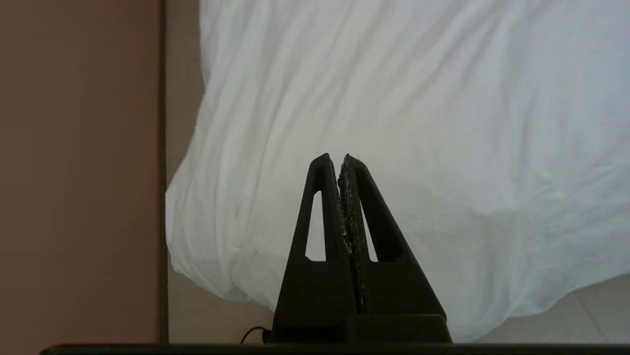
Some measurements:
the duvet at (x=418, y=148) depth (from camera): 38.5 centimeters.
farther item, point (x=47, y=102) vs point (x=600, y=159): Point (x=47, y=102).
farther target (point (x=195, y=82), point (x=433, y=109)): Point (x=195, y=82).
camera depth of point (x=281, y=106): 47.6 centimeters.
